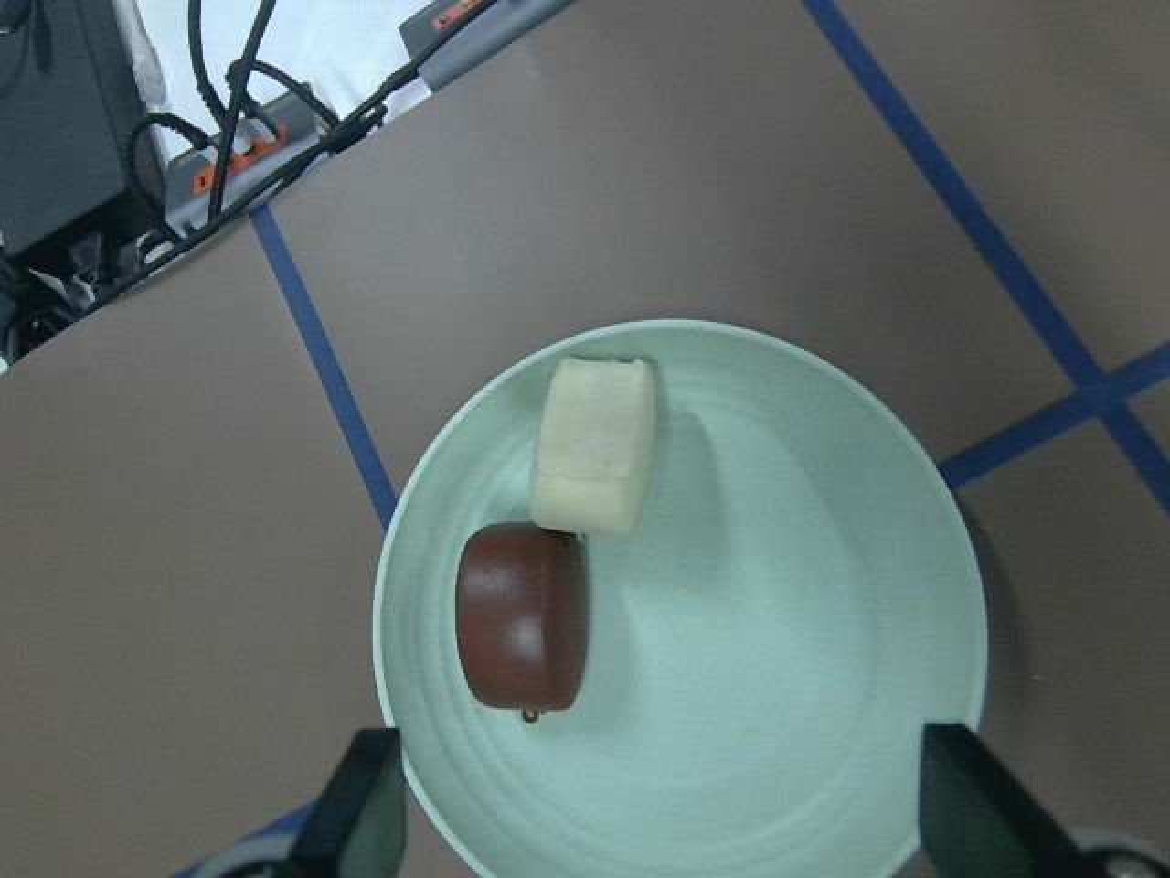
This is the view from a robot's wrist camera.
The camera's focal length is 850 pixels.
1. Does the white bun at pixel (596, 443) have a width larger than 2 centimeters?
yes
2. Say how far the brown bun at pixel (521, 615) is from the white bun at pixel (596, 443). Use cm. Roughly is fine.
6
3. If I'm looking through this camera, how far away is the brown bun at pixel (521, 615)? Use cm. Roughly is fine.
27
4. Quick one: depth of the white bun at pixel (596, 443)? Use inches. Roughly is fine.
11
